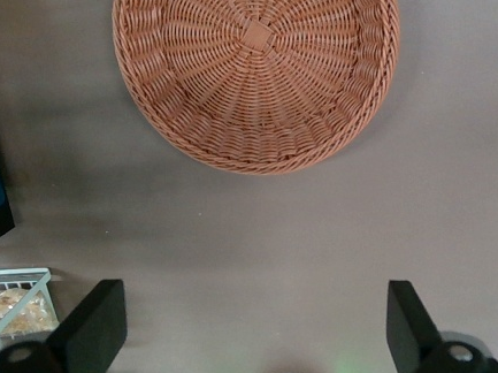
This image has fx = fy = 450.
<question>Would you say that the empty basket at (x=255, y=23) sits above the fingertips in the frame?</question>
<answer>Yes.</answer>
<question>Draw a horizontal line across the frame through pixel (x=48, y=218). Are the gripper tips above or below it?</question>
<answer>The gripper tips appear below pixel (x=48, y=218) in the frame.</answer>
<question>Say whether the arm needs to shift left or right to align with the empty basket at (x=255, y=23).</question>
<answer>Left, no doubt.</answer>
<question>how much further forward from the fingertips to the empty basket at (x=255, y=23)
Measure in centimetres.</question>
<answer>The empty basket at (x=255, y=23): 34.9 centimetres.</answer>
